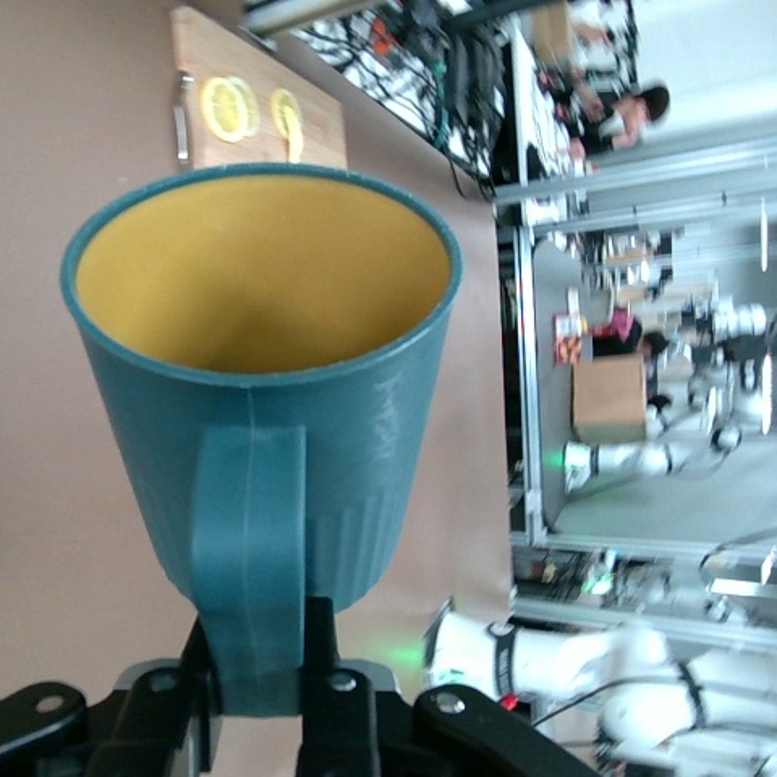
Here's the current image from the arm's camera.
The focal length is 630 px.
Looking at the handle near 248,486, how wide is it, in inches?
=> 0.7 inches.
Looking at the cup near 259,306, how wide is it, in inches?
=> 2.7 inches.
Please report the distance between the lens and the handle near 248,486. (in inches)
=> 4.0 inches.
